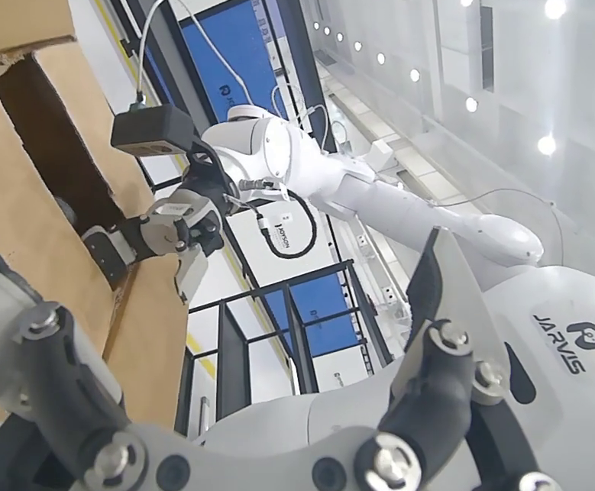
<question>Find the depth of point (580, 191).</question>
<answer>The camera is 473.9 cm from point (580, 191).</answer>
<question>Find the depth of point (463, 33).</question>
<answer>The camera is 460.5 cm from point (463, 33).</answer>
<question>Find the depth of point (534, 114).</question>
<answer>The camera is 457.7 cm from point (534, 114).</answer>
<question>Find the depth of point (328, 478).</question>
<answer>The camera is 6.1 cm from point (328, 478).</answer>
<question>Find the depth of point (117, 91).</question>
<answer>The camera is 235.1 cm from point (117, 91).</answer>
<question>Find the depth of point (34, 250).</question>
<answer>The camera is 23.8 cm from point (34, 250).</answer>
